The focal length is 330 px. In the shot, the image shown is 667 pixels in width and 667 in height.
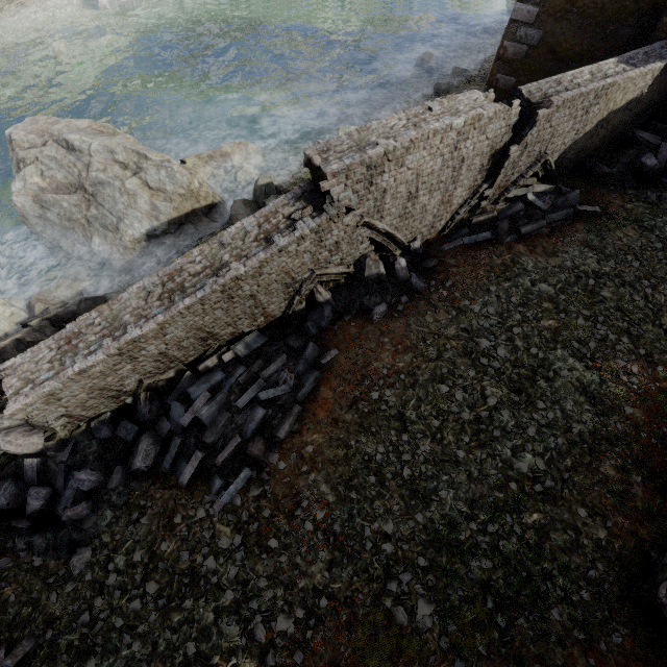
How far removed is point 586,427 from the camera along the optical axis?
6.18m

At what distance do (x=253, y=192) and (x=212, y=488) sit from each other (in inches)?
375

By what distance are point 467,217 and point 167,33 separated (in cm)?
2334

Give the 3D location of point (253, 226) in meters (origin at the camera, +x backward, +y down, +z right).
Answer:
(-6.03, -1.93, -1.44)

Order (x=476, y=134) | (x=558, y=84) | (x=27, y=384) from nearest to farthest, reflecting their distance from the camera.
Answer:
(x=27, y=384) → (x=476, y=134) → (x=558, y=84)

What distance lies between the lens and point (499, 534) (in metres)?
5.39

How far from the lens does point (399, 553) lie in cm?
534

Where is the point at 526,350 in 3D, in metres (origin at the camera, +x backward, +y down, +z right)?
(-6.91, 0.36, 4.01)

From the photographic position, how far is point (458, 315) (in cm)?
734

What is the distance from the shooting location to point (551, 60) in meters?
10.4

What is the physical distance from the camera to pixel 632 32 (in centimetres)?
927

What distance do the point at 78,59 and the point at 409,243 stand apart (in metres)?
23.2

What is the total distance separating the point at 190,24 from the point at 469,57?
56.0 feet

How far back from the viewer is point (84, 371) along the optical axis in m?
5.45

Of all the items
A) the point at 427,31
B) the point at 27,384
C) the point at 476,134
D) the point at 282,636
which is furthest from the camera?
the point at 427,31

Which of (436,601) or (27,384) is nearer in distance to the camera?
(436,601)

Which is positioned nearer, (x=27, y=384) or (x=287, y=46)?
(x=27, y=384)

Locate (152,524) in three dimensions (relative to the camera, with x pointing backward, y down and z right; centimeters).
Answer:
(-581, 333, -315)

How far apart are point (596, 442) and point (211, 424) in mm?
7095

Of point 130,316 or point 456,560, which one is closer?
point 456,560

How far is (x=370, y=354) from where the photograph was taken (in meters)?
7.07

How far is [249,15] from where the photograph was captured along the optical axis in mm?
21219

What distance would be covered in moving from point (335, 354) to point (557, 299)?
512 centimetres
